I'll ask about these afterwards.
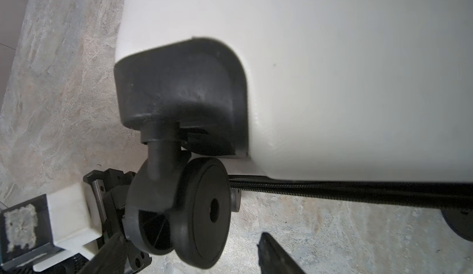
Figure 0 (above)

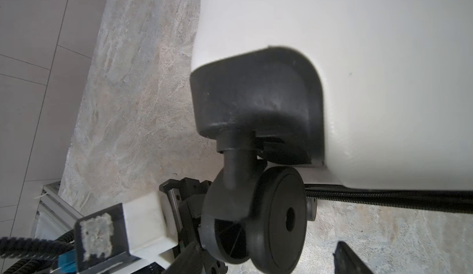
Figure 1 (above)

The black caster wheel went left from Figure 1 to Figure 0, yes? yes
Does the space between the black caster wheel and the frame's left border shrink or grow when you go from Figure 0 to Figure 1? grow
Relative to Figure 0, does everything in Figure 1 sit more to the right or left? right
